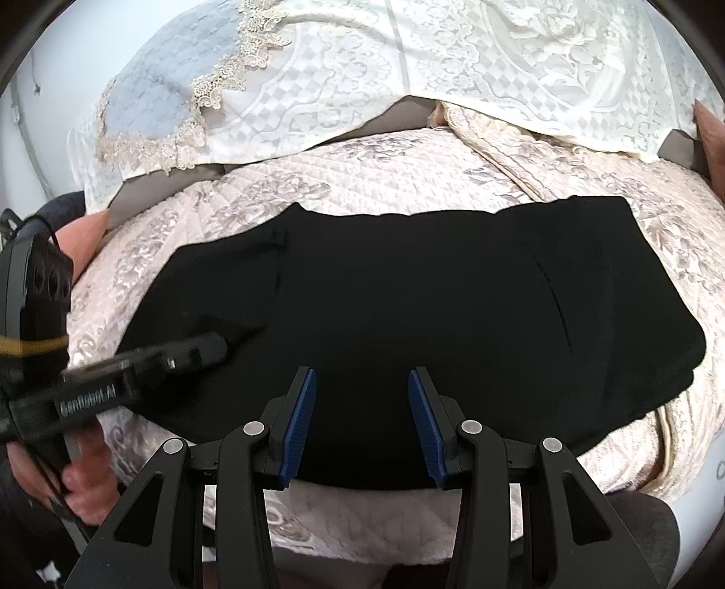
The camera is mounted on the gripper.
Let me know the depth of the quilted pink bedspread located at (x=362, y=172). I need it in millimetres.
Around 343 millimeters.
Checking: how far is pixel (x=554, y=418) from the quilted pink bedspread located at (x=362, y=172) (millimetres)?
Roughly 346 millimeters in a straight line.
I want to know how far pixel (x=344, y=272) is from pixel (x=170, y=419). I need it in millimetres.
They're about 168 millimeters apart.
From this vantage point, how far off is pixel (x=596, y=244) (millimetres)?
Its depth is about 136 millimeters.
